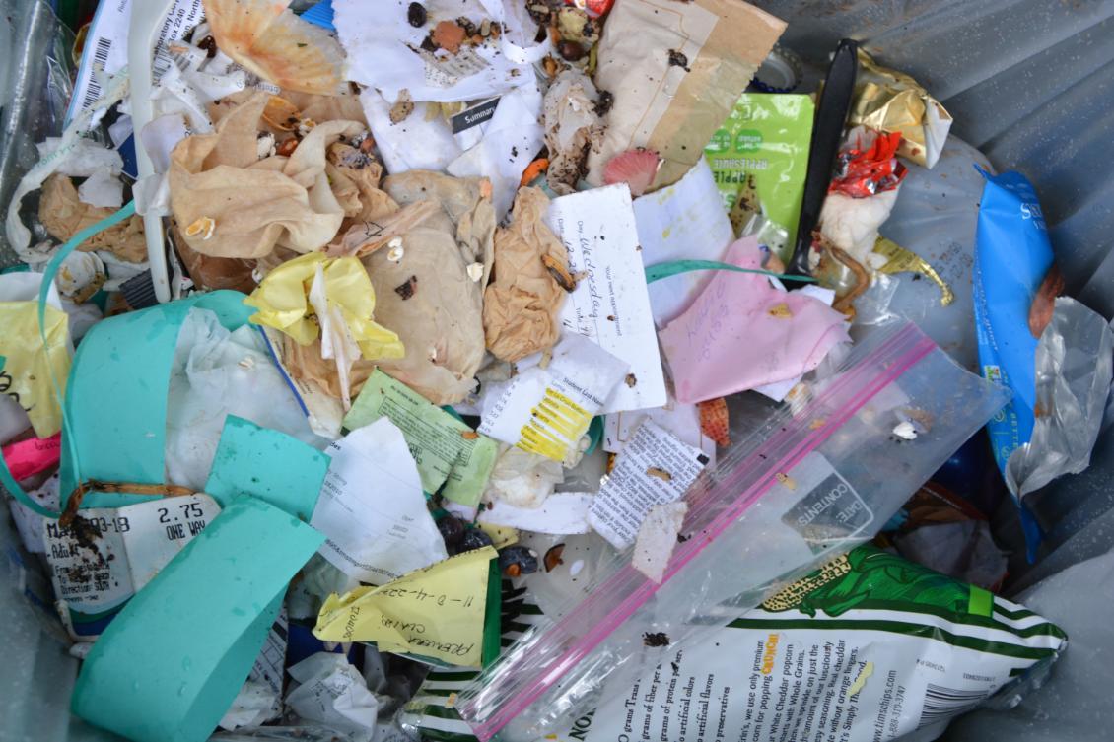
- For a 100 mm opening, is the crumpled brown paper towel at (256, 188) narrow enough?
- Yep
- Between the white receipt at (609, 289) and the pink zipper seal on bag at (701, 508), who has larger size in reality?
- For the white receipt at (609, 289) versus the pink zipper seal on bag at (701, 508), the larger object is the pink zipper seal on bag.
- Please report the distance between the lens and the crumpled brown paper towel at (256, 188).
- The camera depth at the crumpled brown paper towel at (256, 188) is 519 mm.
- How long is the blue plastic snack bag at (1010, 305) please?
- Physically, the blue plastic snack bag at (1010, 305) is about 179 mm in length.
- What depth would a depth sensor at the camera report for the white receipt at (609, 289)?
- The distance between the lens and the white receipt at (609, 289) is 576 mm.
